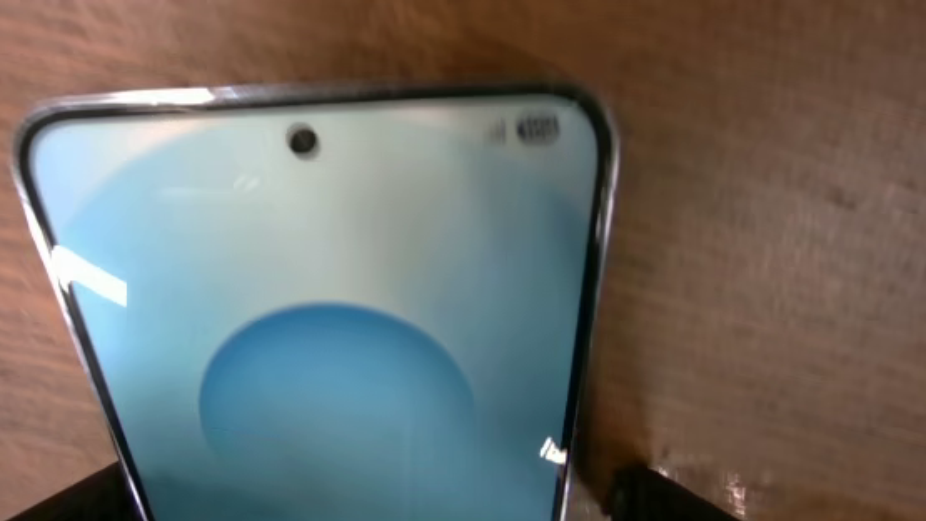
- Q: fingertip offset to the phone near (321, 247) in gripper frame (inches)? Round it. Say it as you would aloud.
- left by zero inches, then up by two inches, then back by zero inches
